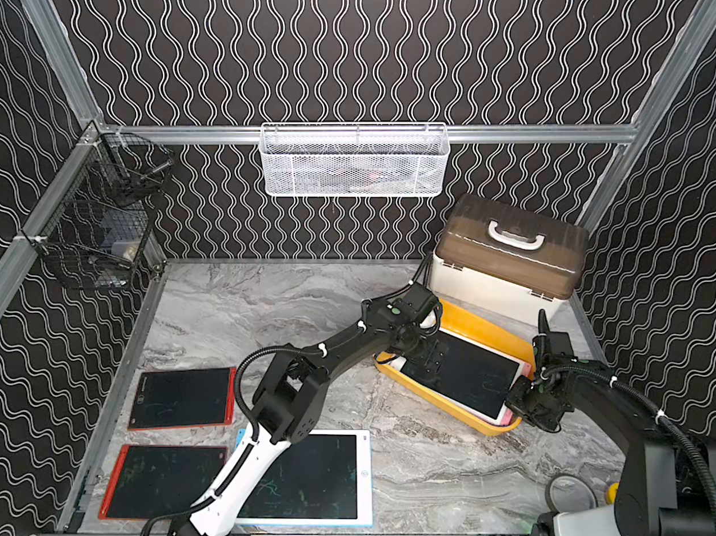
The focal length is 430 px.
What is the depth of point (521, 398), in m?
0.823
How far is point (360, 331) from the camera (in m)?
0.701
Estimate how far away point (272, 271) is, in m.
1.204
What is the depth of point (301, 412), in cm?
60.8
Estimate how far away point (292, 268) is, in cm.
121.3
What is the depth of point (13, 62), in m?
0.712
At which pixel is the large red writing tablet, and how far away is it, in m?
(146, 481), 0.852 m
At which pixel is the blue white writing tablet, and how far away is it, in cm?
(326, 478), 85.5 cm
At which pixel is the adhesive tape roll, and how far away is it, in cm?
(565, 492), 83.5 cm
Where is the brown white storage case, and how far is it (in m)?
(510, 261), 0.992 m
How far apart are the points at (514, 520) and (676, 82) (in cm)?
91.4
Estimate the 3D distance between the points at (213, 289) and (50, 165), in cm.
46.2
